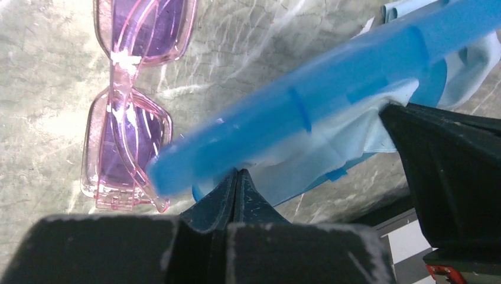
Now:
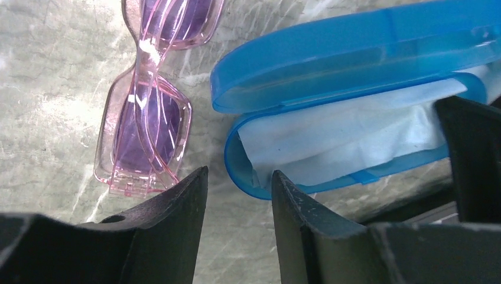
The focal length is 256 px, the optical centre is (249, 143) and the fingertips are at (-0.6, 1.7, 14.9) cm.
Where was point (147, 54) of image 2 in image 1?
[123, 71]
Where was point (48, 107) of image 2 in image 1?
[32, 129]
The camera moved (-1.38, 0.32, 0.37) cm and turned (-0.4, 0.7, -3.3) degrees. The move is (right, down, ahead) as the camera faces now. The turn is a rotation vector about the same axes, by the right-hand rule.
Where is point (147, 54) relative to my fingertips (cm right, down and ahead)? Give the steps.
Same point in image 1: (123, 71)
Lens distortion: small
Corrected for the turn = (123, 71) rotated by (0.4, -0.7, 3.3) degrees = (123, 61)
Disparity in x = 123 - 147 = -24 px
Pixels from centre = 123 - 249 = -126 px
Depth = (focal length * move right - pixels from centre * move ahead) / disparity = (256 * (-1.38) - (-126) * 0.37) / (-24) = (-353.28 - (-46.62)) / (-24) = -306.66 / (-24) = 12.8 cm
Right of the camera = (x - centre x) * depth / focal length = (147 - 249) * 12.8 / 256 = -5.1 cm
Down from the camera = (y - centre y) * depth / focal length = (54 - 143) * 12.8 / 256 = -4.5 cm
Offset = (right, down, depth) - fingertips = (-5.1, -4.5, 12.8) - (-0.6, 1.7, 14.9) = (-4.5, -6.2, -2.1) cm
Between the fingers? no
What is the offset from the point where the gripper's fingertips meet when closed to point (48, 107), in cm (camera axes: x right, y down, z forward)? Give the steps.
Same point in image 1: (32, 129)
Lens distortion: small
Corrected for the turn = (32, 129) rotated by (0.4, -0.7, 3.3) degrees = (28, 114)
Disparity in x = 28 - 48 = -20 px
Pixels from centre = 28 - 249 = -221 px
Depth = (focal length * move right - pixels from centre * move ahead) / disparity = (256 * (-1.38) - (-221) * 0.37) / (-20) = (-353.28 - (-81.77)) / (-20) = -271.51 / (-20) = 13.6 cm
Right of the camera ~ -10.9 cm
Down from the camera ~ -1.9 cm
Offset = (right, down, depth) - fingertips = (-10.9, -1.9, 13.6) - (-0.6, 1.7, 14.9) = (-10.3, -3.6, -1.3) cm
Between the fingers? no
